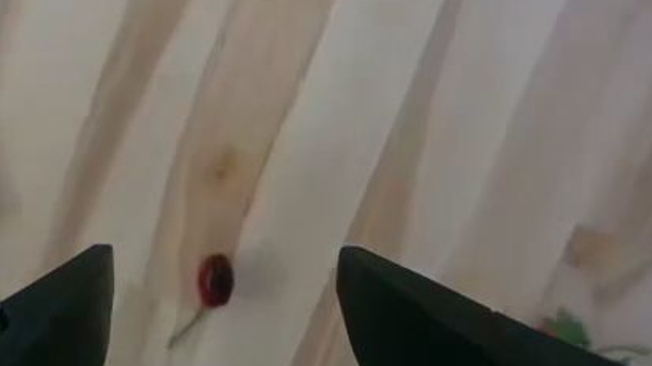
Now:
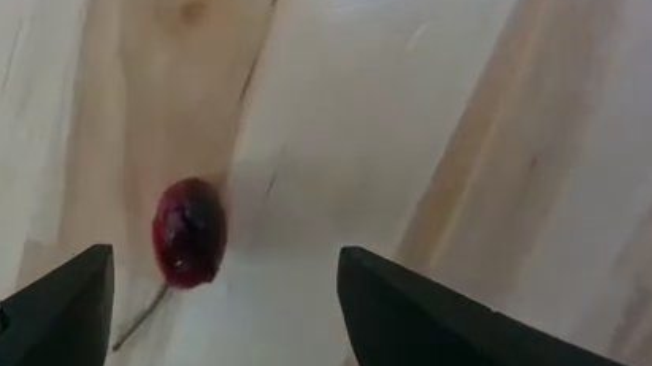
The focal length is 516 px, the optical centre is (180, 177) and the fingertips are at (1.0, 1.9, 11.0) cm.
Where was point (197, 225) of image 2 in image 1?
[222, 275]
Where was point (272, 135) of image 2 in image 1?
[260, 233]
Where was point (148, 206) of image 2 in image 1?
[192, 267]
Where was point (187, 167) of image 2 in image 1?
[215, 248]
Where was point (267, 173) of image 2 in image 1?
[257, 253]
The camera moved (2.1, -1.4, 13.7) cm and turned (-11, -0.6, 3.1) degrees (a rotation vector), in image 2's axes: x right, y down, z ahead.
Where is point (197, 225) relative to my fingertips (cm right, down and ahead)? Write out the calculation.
Same point in image 1: (222, 275)
Lens distortion: small
Without the rotation = (222, 275) rotated by (11, 0.6, -3.1) degrees = (229, 172)
Disparity in y = 172 - 225 = -53 px
Pixels from centre = 172 - 177 = -5 px
Depth = (focal length * move down - pixels from centre * move ahead) / disparity = (516 * (-1.4) - (-5) * 13.7) / (-53) = (-722.4 - (-68.5)) / (-53) = -653.9 / (-53) = 12.3 cm
Right of the camera = (x - centre x) * depth / focal length = (197 - 180) * 12.3 / 516 = 0.4 cm
Down from the camera = (y - centre y) * depth / focal length = (225 - 177) * 12.3 / 516 = 1.1 cm
From the fingertips = (right, down, depth) - fingertips = (0.4, 1.1, 12.3) - (1.0, 1.9, 11.0) = (-0.6, -0.8, 1.3) cm
Between the fingers? no
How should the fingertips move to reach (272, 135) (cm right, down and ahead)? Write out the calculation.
Same point in image 1: (260, 233)
Lens distortion: small
Without the rotation = (260, 233) rotated by (11, 0.6, -3.1) degrees = (266, 129)
Disparity in x = 266 - 272 = -6 px, too small to triangulate
Depth by eye: about 13.4 cm
Right of the camera = (x - centre x) * depth / focal length = (272 - 180) * 13.4 / 516 = 2.4 cm
Down from the camera = (y - centre y) * depth / focal length = (135 - 177) * 13.4 / 516 = -1.1 cm
From the fingertips = (right, down, depth) - fingertips = (2.4, -1.1, 13.4) - (1.0, 1.9, 11.0) = (1.4, -3.0, 2.4) cm
Between the fingers? no
